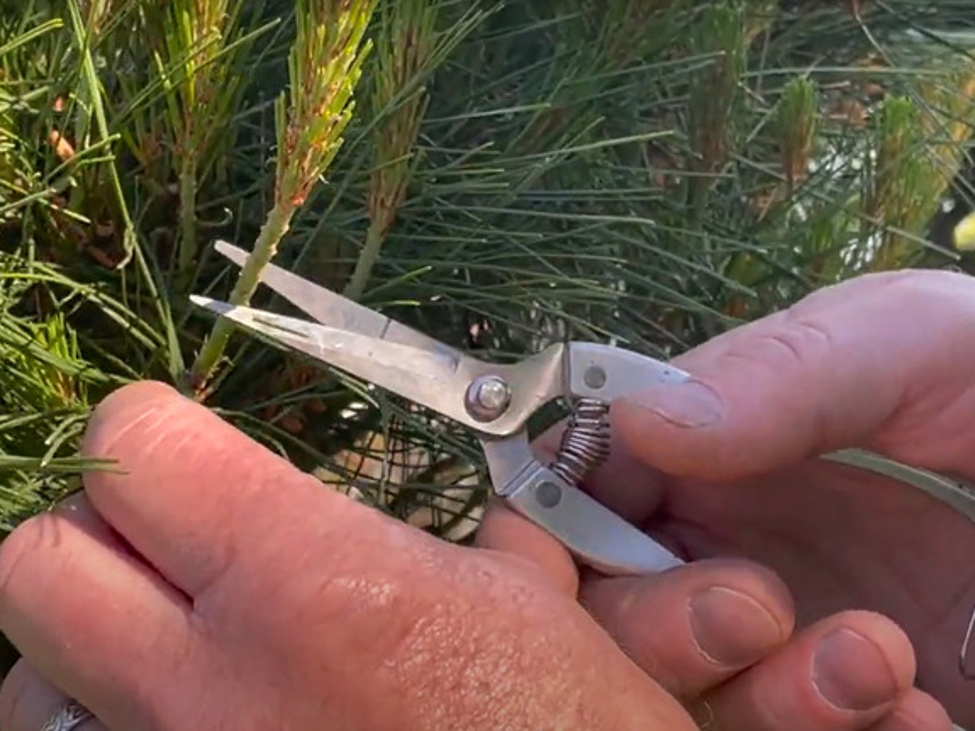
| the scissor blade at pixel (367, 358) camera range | 30 centimeters. |
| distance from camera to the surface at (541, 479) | 32 centimeters. |
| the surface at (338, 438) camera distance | 34 centimeters. |
